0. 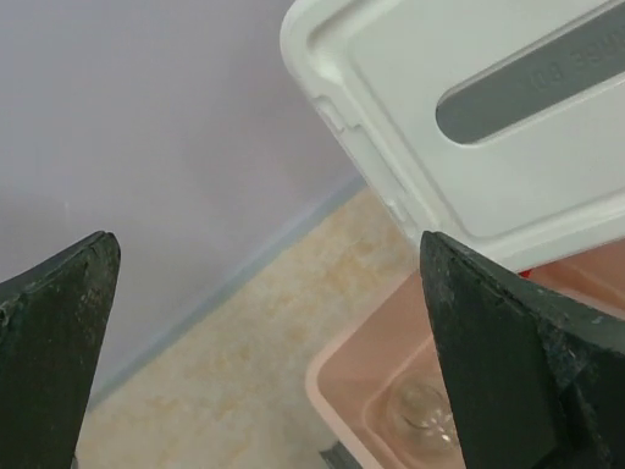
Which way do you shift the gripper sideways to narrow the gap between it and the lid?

right

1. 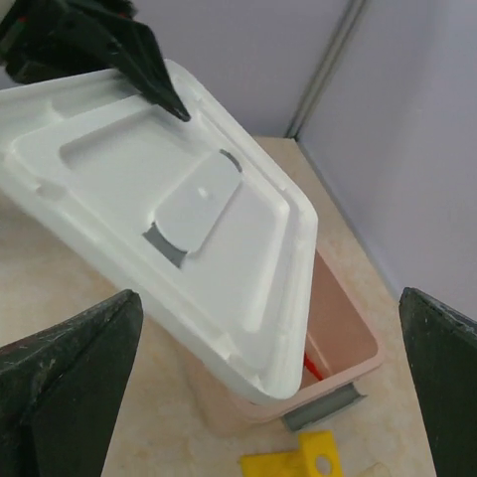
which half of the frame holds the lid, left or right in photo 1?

left

